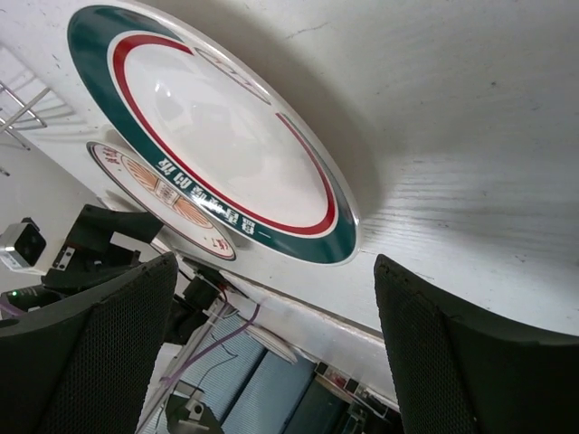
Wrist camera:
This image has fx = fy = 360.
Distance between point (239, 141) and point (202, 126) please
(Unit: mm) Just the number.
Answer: 26
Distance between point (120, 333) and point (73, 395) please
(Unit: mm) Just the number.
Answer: 23
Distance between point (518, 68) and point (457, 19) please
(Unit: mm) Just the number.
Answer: 19
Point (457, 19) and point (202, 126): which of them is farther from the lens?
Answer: point (202, 126)
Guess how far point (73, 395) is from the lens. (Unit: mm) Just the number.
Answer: 78
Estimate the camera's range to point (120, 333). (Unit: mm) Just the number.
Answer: 100
